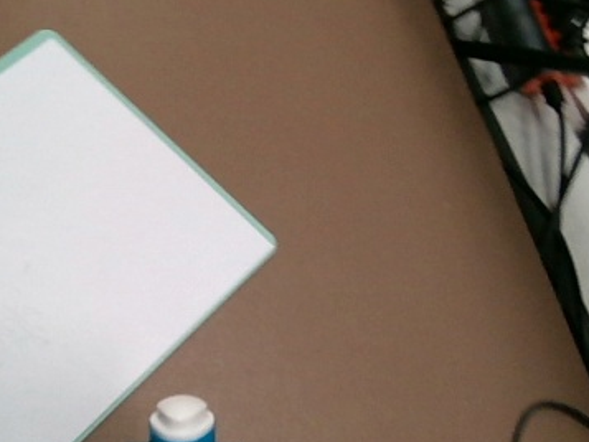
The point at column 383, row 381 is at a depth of 39 centimetres.
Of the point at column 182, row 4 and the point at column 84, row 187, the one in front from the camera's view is the point at column 84, row 187.
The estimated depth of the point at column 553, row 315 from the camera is 44 centimetres.
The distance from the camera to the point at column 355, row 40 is 49 centimetres.
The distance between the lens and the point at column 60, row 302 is 37 centimetres.
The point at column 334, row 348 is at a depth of 40 centimetres.
